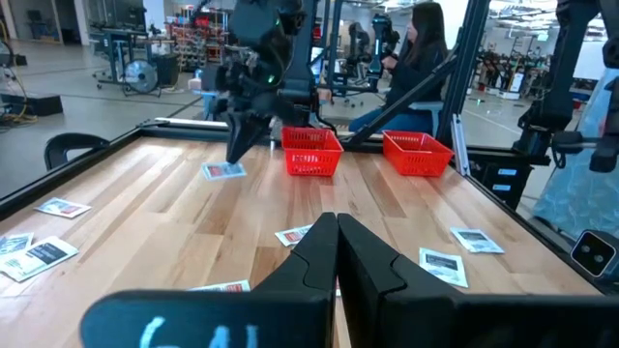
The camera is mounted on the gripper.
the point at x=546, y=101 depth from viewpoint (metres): 0.711
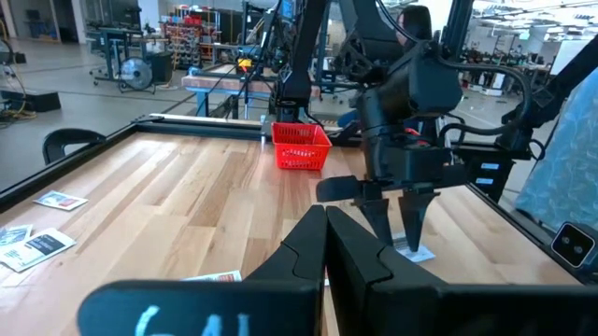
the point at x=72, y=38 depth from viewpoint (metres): 4.385
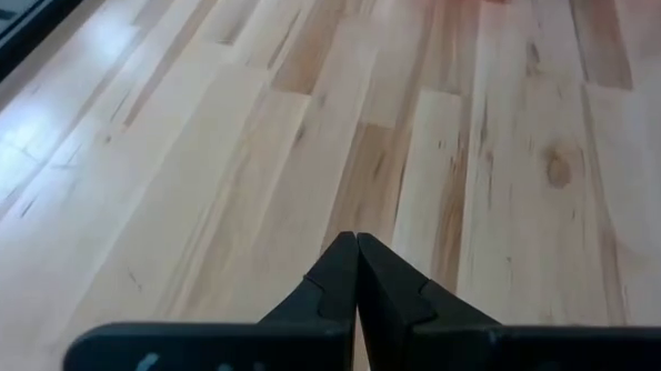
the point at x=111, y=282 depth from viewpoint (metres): 0.224
